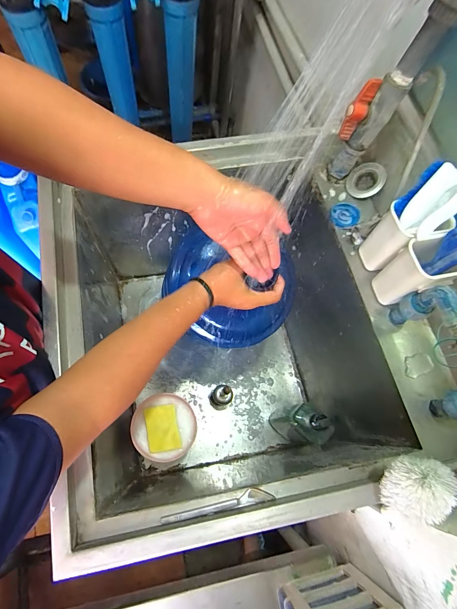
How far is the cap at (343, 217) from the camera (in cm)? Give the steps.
Endpoints: (329, 216), (360, 216)
Actual span ~ 6.3 cm
Apparent span = 360 - 329 = 31 px
Focal length ~ 280 px
Distance from the camera = focal length * actual span / apparent span = 280 * 6.3 / 31 = 56.9 cm
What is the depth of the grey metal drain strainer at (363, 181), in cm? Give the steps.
Endpoints: (345, 181), (386, 181)
Actual span ~ 8.4 cm
Apparent span = 386 - 345 = 41 px
Distance from the camera = focal length * actual span / apparent span = 280 * 8.4 / 41 = 57.4 cm
